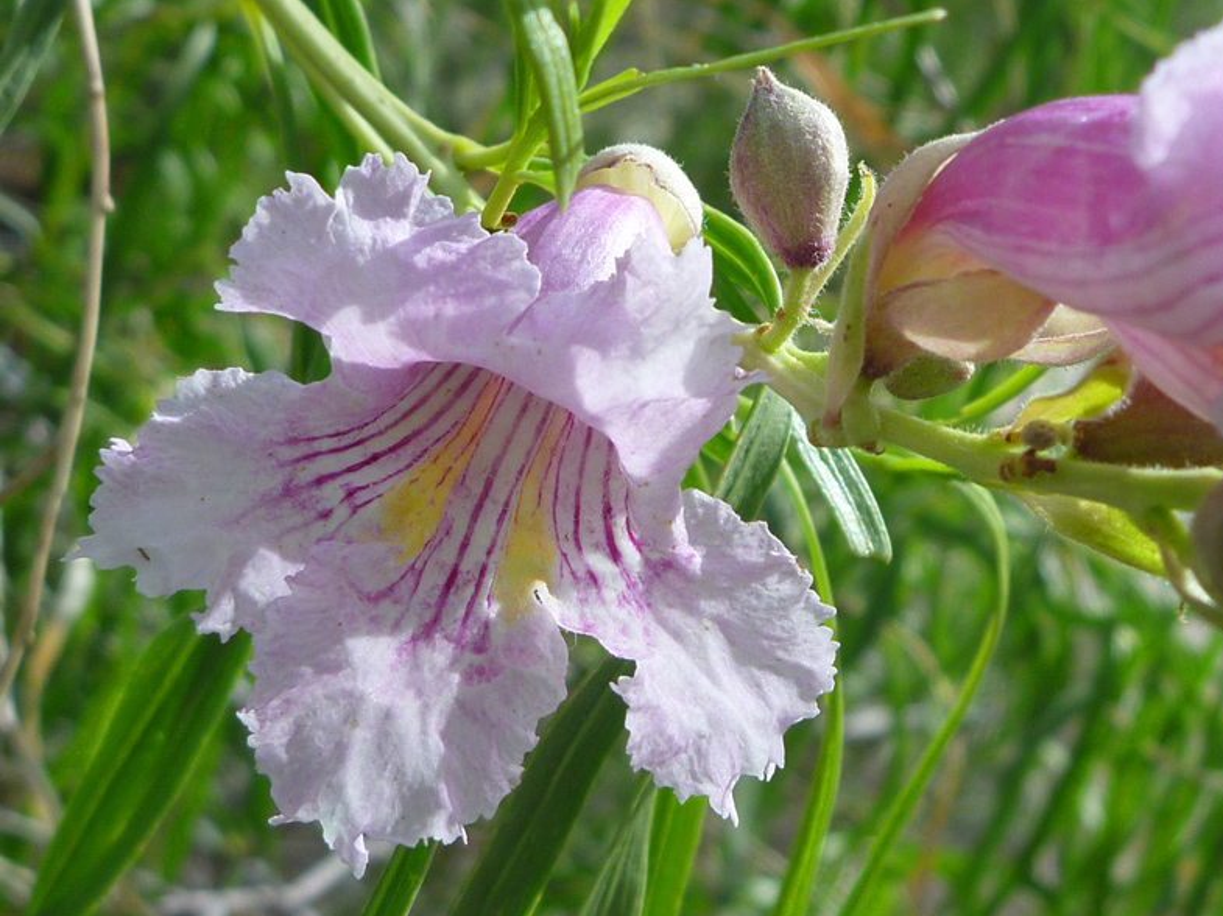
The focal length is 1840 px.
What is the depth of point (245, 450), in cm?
9.0
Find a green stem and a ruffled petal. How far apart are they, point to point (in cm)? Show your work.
Green stem: at (991, 449), depth ≈ 8.5 cm
Ruffled petal: at (686, 620), depth ≈ 8.8 cm
Offset in the image plane ≈ 1.6 cm
Depth offset = 8.8 - 8.5 = 0.3 cm
Straight-line distance = √(offset in the image plane² + depth offset²) = √(1.6² + 0.3²) = 1.6 cm
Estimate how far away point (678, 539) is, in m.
0.088
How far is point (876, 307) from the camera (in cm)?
8.6
